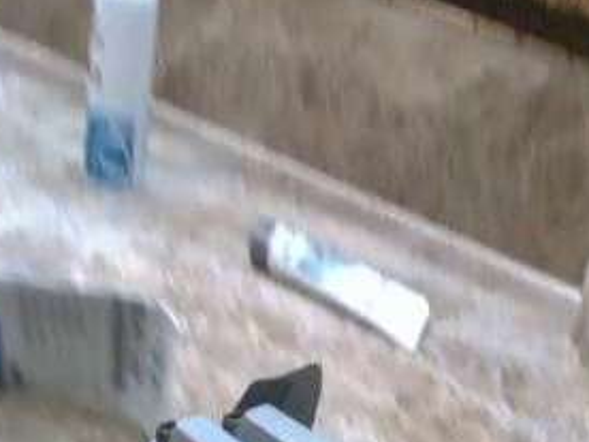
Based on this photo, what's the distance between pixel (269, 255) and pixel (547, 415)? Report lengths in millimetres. 184 millimetres.
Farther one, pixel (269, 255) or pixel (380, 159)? Pixel (380, 159).
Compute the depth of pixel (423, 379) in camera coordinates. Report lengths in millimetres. 395 millimetres.
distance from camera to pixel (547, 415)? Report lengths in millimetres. 384 millimetres.
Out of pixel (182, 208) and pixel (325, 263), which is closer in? Pixel (325, 263).
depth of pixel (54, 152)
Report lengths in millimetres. 548 millimetres.
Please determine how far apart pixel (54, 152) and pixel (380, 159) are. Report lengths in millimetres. 237 millimetres.
